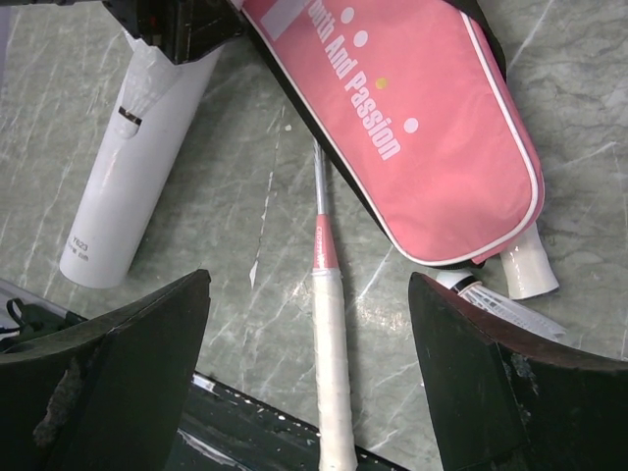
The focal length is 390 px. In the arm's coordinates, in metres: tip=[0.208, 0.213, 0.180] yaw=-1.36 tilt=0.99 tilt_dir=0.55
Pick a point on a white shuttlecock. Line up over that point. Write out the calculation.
White shuttlecock: at (461, 282)
Spot straight below the gripper: (417, 264)
Gap right in the image ≈ 0.037 m
Gap up in the image ≈ -0.011 m
Image right, in the arm's axes = (cos(yaw), sin(yaw)) = (cos(-1.36), sin(-1.36)) = (0.209, -0.978)
Image up, in the arm's axes = (-sin(yaw), cos(yaw)) = (0.978, 0.209)
Move = gap right × image right + gap up × image up = 0.037 × (0.209, -0.978) + (-0.011) × (0.978, 0.209) = (-0.003, -0.038) m
Goal = tip + move = (0.208, 0.213) + (-0.003, -0.038) = (0.205, 0.175) m
Distance to move = √((-0.003)² + (-0.038)²) = 0.038 m
Lined up to begin with (within 0.02 m)? 0.038 ≥ 0.02, so no
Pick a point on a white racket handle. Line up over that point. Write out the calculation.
White racket handle: at (335, 424)
Spot straight below the gripper: (417, 264)
Gap right in the image ≈ -0.060 m
Gap up in the image ≈ -0.126 m
Image right, in the arm's axes = (cos(yaw), sin(yaw)) = (cos(-1.36), sin(-1.36)) = (0.209, -0.978)
Image up, in the arm's axes = (-sin(yaw), cos(yaw)) = (0.978, 0.209)
Move = gap right × image right + gap up × image up = -0.060 × (0.209, -0.978) + (-0.126) × (0.978, 0.209) = (-0.136, 0.032) m
Goal = tip + move = (0.208, 0.213) + (-0.136, 0.032) = (0.072, 0.245) m
Distance to move = √((-0.136)² + 0.032²) = 0.140 m
Lined up to begin with (within 0.02 m)? 0.140 ≥ 0.02, so no
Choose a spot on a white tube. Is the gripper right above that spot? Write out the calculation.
White tube: at (531, 279)
Spot straight below the gripper: (417, 264)
Gap right in the image ≈ 0.078 m
Gap up in the image ≈ -0.008 m
Image right, in the arm's axes = (cos(yaw), sin(yaw)) = (cos(-1.36), sin(-1.36)) = (0.209, -0.978)
Image up, in the arm's axes = (-sin(yaw), cos(yaw)) = (0.978, 0.209)
Move = gap right × image right + gap up × image up = 0.078 × (0.209, -0.978) + (-0.008) × (0.978, 0.209) = (0.008, -0.078) m
Goal = tip + move = (0.208, 0.213) + (0.008, -0.078) = (0.216, 0.135) m
Distance to move = √(0.008² + (-0.078)²) = 0.078 m
Lined up (within 0.02 m)? 0.078 ≥ 0.02, so no
